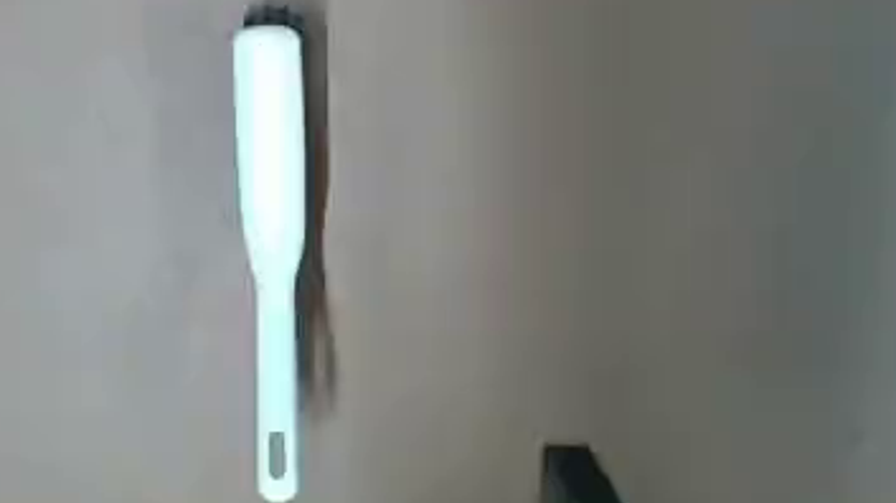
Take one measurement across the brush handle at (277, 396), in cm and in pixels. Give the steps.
Actual size: about 12.5 cm
Edge pixels: (277, 283), (277, 501)
Size in pixels = 501 - 283 = 218 px
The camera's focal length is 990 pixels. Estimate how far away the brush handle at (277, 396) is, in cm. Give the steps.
Depth = focal length * actual size / size in pixels = 990 * 12.5 / 218 = 56.8 cm
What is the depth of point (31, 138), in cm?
62.7
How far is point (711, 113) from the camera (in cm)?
60.7
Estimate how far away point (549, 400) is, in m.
0.65
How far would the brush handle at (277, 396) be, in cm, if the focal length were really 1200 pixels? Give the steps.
Depth = focal length * actual size / size in pixels = 1200 * 12.5 / 218 = 68.8 cm
